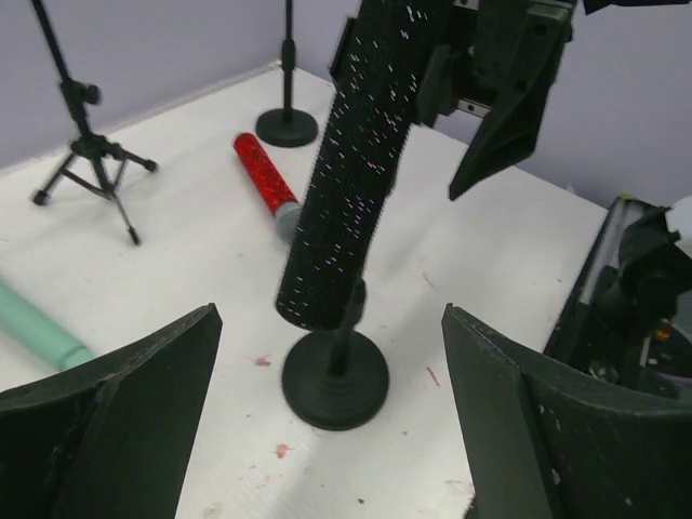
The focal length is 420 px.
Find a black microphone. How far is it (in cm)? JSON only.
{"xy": [395, 35], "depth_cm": 17.3}
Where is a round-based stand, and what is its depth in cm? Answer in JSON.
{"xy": [279, 130], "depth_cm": 70.7}
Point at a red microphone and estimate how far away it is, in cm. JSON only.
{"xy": [275, 191], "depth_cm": 56.5}
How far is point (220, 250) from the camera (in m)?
0.532
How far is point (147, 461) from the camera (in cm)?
9.8
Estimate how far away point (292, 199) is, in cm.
55.6
